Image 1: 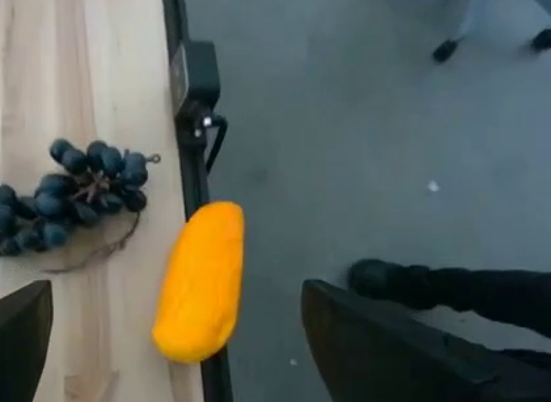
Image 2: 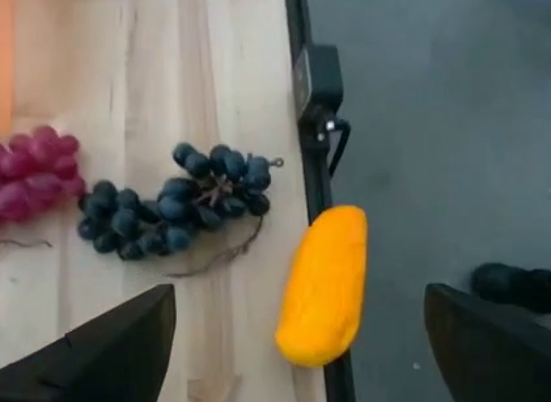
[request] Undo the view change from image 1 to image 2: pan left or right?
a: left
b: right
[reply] b
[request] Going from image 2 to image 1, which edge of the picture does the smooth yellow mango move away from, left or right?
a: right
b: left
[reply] a
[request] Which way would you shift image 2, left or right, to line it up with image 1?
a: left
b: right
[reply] a
